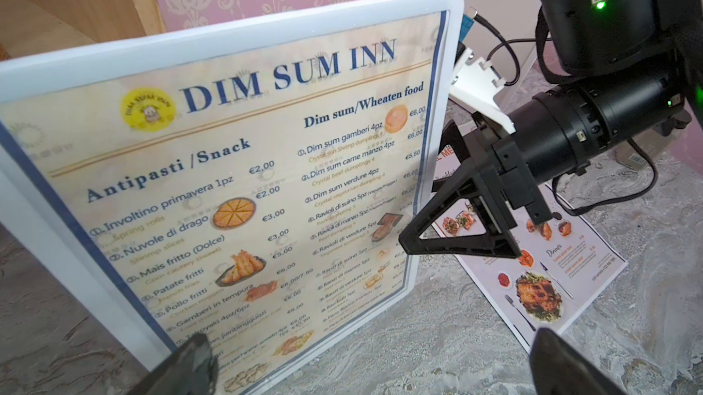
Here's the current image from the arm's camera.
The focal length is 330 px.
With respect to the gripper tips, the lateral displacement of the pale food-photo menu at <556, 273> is 0.24 m right.
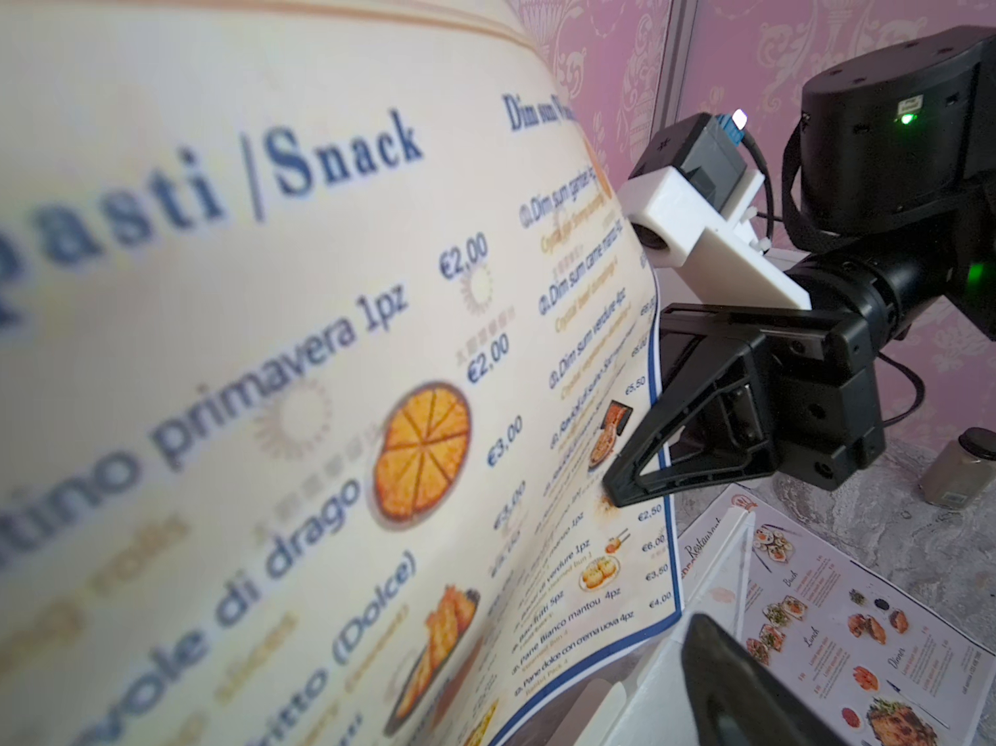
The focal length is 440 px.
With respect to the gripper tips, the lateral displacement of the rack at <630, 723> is 0.07 m right.
